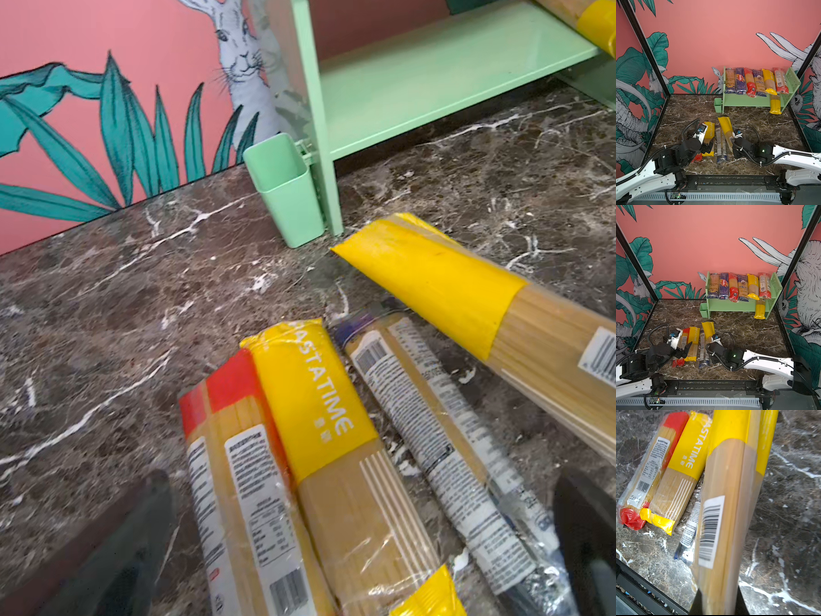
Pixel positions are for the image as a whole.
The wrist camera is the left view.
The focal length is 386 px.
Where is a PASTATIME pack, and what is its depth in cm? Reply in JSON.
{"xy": [327, 413], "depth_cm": 33.8}
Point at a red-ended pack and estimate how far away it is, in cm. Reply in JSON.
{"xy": [232, 459], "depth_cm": 31.6}
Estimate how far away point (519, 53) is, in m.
0.493
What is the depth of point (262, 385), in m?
0.364
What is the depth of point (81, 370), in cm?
43.0
